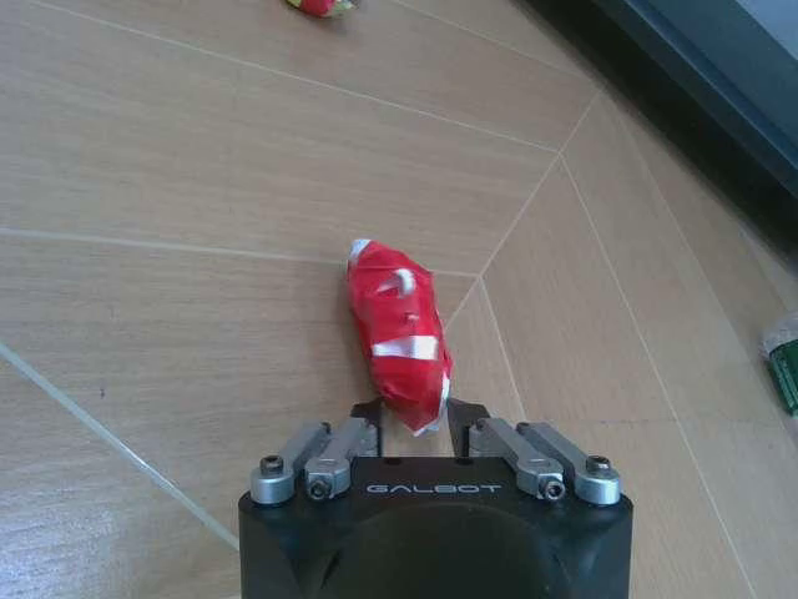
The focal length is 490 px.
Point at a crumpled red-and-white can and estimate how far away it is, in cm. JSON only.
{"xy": [399, 325], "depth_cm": 20.8}
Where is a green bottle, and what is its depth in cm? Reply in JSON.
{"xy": [783, 368], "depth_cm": 40.6}
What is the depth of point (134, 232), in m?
0.214
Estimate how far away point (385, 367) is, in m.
0.207
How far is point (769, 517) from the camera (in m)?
0.330
